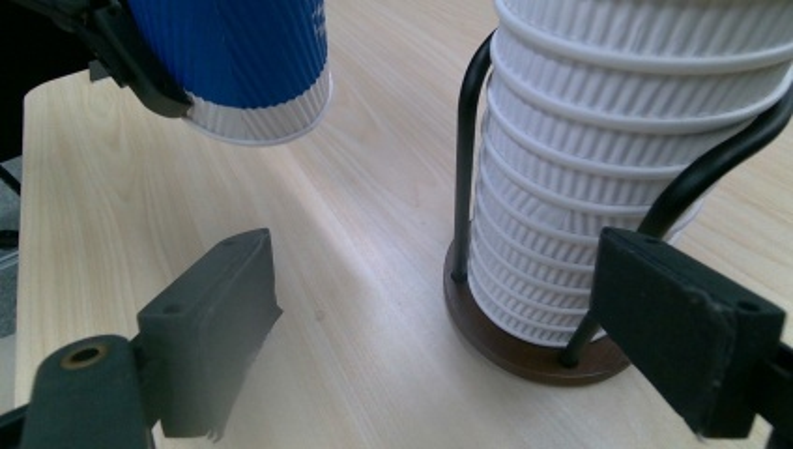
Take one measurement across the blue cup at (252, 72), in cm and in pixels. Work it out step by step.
Real span ~ 5.8 cm
Endpoints: (169, 72), (328, 72)
Span in pixels = 328 - 169 = 159 px
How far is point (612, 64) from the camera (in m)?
0.09
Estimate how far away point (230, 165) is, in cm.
31.0
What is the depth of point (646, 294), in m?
0.08
